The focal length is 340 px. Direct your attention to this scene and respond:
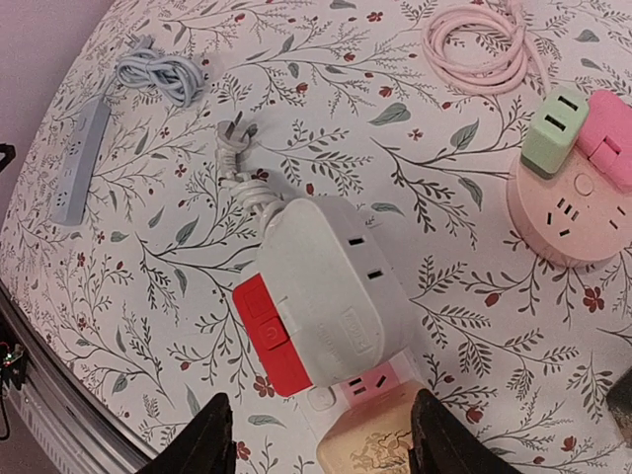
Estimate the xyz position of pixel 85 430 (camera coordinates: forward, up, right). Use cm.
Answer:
(28.4, -22.8, -27.2)

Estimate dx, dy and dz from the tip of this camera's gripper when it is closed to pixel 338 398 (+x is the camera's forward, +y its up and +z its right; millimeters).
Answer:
(105, -51, 12)

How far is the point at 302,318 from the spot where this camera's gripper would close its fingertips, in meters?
0.038

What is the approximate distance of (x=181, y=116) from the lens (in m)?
0.331

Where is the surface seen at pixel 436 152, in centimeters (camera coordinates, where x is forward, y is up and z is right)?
(23.6, 6.2, 8.9)

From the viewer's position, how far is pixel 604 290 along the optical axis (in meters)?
0.175

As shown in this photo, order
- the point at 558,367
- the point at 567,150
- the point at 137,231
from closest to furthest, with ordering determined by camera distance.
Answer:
1. the point at 567,150
2. the point at 558,367
3. the point at 137,231

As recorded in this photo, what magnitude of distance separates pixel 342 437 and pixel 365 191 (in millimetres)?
170

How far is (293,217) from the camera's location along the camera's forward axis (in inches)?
4.68

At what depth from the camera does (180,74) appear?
11.60 inches

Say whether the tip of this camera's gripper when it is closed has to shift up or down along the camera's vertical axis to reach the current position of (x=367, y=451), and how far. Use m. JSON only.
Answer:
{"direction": "down", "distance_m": 0.041}

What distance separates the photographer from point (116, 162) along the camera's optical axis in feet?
1.153

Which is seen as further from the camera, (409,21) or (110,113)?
(110,113)

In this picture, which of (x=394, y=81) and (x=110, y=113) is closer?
(x=394, y=81)

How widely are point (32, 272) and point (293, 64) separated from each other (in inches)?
18.37

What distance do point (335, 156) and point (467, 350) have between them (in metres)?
0.174

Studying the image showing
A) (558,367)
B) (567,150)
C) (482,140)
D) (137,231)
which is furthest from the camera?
(137,231)

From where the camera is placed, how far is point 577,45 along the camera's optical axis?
214 millimetres

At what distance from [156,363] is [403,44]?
0.369 metres

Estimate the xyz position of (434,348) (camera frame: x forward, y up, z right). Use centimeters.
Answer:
(20.7, -7.5, 7.8)

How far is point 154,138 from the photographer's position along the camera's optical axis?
13.23 inches

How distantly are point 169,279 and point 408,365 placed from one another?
0.215 meters

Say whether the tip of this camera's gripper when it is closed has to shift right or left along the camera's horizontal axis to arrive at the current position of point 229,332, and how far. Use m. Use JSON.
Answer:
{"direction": "left", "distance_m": 0.071}

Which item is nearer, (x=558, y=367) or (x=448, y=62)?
(x=558, y=367)

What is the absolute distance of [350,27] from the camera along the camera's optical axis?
29.0 cm

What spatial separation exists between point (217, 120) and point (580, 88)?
0.339 meters

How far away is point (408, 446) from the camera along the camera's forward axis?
0.120m
